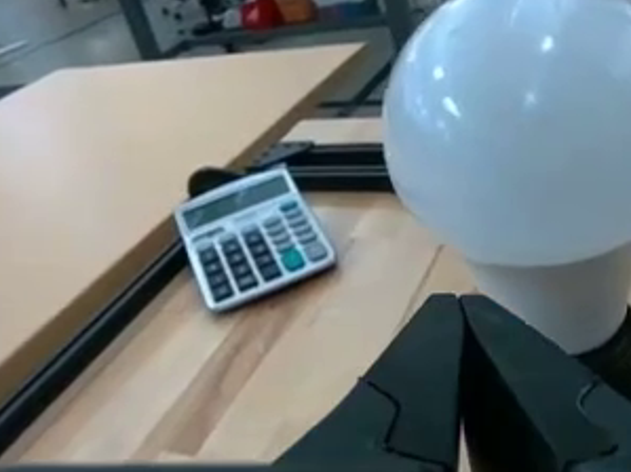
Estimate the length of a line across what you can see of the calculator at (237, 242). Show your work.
Physical size ≈ 11.8 cm
Edges: (190, 261), (310, 214)
Size in the image = √((310 - 190)² + (261 - 214)²) = 129 px
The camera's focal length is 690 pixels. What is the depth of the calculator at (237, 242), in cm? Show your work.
Depth = focal length · physical size / size in the image = 690 · 11.8 / 129 = 63.1 cm
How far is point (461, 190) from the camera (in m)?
0.132
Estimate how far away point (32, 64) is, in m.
4.787
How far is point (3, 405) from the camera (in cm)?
50.9
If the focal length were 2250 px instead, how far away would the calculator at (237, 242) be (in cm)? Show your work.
Depth = focal length · physical size / size in the image = 2250 · 11.8 / 129 = 205.8 cm
